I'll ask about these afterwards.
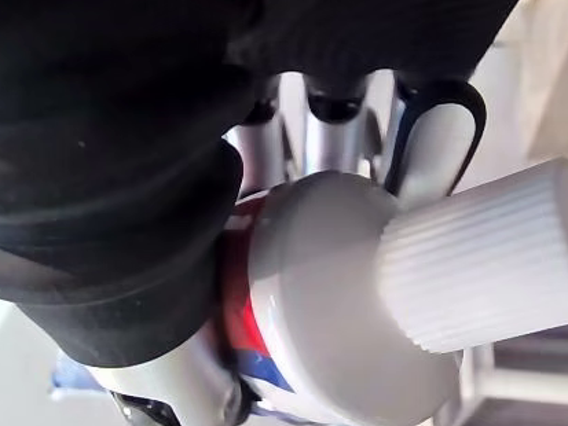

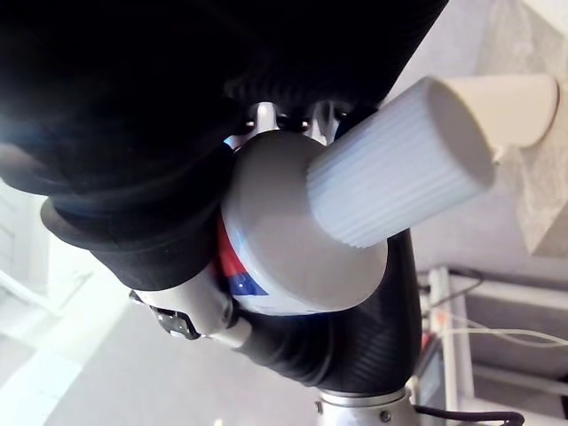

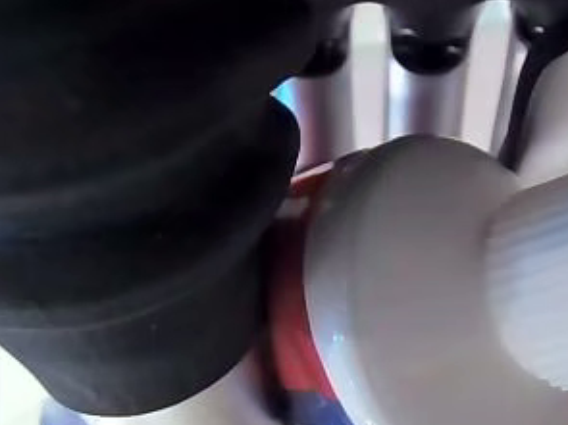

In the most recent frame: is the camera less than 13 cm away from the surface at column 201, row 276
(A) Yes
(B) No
(A)
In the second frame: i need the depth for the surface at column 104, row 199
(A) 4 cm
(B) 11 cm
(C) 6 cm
(C)
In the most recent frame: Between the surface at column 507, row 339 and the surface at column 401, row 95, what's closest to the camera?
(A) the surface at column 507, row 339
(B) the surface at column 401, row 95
(A)
